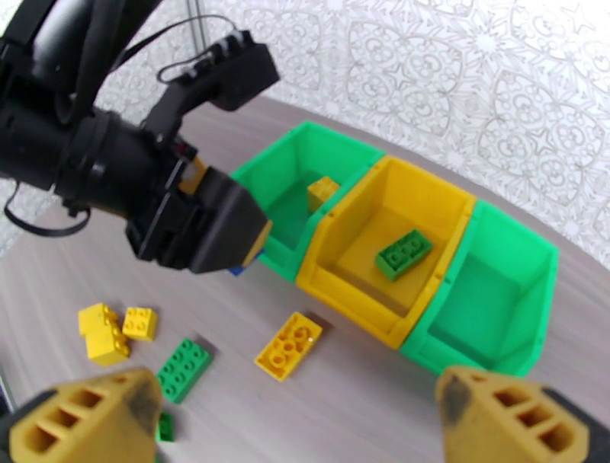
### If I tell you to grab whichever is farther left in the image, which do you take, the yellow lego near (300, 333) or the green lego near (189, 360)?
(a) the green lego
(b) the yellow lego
a

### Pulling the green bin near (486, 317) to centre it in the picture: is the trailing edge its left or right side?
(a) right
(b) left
a

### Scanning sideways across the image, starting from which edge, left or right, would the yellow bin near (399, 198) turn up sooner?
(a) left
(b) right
b

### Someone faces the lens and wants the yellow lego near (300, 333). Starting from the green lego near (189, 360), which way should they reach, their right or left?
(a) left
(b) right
a

